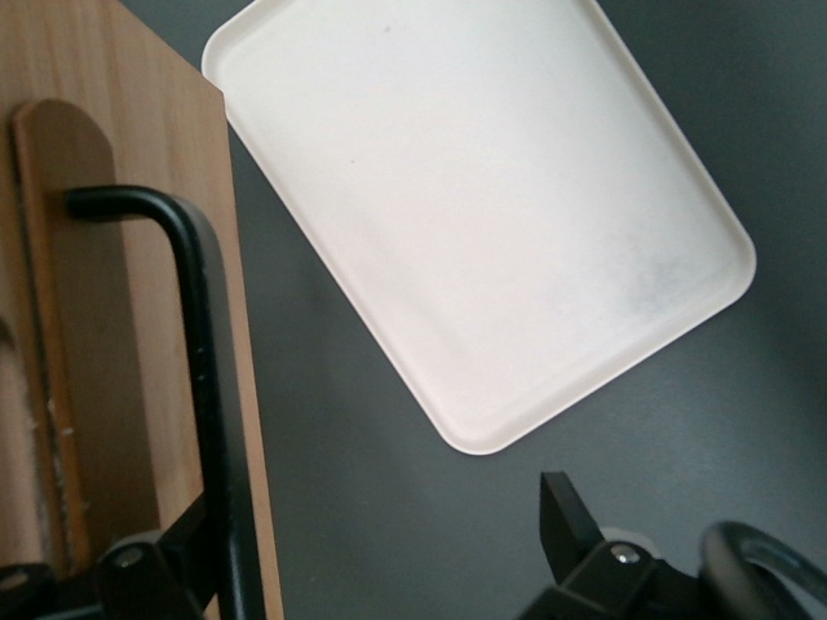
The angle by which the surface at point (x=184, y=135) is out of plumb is 0 deg.
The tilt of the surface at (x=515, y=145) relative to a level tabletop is 0 deg.
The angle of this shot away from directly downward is 6 deg.
